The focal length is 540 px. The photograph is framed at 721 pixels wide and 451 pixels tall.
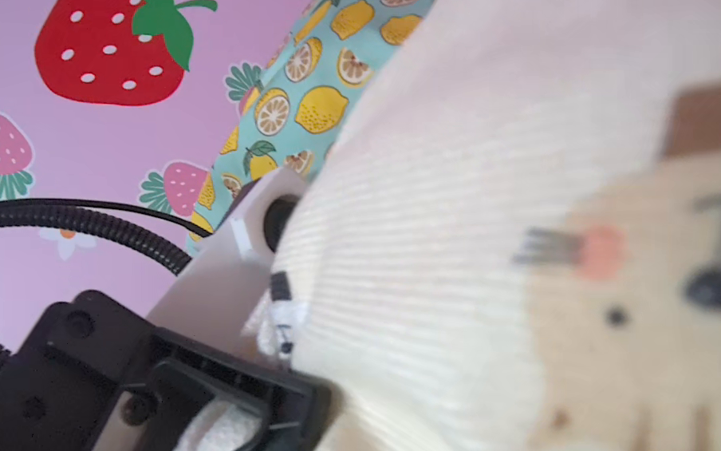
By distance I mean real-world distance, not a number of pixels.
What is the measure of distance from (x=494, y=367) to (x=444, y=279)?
14mm

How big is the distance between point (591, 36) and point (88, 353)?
136 mm

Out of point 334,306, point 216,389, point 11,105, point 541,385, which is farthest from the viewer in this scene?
point 11,105

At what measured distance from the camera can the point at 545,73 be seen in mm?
75

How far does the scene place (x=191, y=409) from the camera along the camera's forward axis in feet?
0.445

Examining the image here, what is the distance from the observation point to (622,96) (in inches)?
2.55

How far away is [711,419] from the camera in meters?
0.050

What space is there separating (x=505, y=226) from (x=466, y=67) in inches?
1.24

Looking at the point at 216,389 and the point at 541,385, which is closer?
the point at 541,385

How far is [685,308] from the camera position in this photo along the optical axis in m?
0.053

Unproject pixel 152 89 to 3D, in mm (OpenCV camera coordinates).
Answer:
(-265, -156, 695)

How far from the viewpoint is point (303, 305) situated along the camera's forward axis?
0.357 ft

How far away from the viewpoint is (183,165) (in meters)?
0.693

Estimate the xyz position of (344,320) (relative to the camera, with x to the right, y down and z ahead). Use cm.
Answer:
(-0.3, 1.6, 9.4)

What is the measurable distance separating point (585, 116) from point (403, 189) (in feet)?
0.097

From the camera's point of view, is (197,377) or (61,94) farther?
(61,94)

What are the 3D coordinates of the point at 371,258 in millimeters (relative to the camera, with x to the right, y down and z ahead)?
(1, 6, 90)

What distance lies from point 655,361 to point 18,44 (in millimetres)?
782

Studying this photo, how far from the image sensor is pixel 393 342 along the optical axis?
0.267 ft

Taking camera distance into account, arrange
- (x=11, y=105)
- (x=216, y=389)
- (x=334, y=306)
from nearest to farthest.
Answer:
(x=334, y=306)
(x=216, y=389)
(x=11, y=105)

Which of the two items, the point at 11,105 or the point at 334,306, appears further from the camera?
the point at 11,105

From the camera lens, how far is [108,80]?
684 mm

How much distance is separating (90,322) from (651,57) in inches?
5.58
